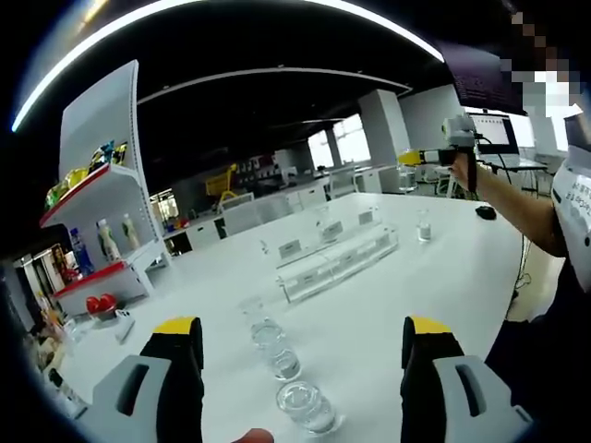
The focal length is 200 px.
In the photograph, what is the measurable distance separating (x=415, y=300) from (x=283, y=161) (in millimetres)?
5248

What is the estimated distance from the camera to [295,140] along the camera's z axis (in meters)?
5.167

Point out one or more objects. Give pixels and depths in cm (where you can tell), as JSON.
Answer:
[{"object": "clear acrylic reagent rack", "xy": [337, 260]}, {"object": "white table", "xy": [387, 295], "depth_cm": 33.8}]

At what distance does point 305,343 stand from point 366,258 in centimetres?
26.9

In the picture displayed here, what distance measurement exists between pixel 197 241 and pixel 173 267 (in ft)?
5.203

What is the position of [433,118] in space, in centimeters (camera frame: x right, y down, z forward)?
(337.4, -272.8, 359.4)

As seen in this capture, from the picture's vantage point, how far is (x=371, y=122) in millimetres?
4012

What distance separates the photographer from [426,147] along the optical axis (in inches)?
163.28

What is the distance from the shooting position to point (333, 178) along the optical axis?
2840 mm

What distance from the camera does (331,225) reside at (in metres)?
0.477

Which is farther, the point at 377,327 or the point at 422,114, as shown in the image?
the point at 422,114

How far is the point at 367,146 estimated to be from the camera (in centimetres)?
443.4

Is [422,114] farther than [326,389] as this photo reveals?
Yes

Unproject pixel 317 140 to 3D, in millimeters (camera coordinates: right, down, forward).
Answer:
(458, -2486, 5370)

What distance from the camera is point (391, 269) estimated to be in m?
0.414

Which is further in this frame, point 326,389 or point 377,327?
point 377,327

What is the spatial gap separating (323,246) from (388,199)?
723 mm

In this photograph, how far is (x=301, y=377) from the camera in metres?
0.215
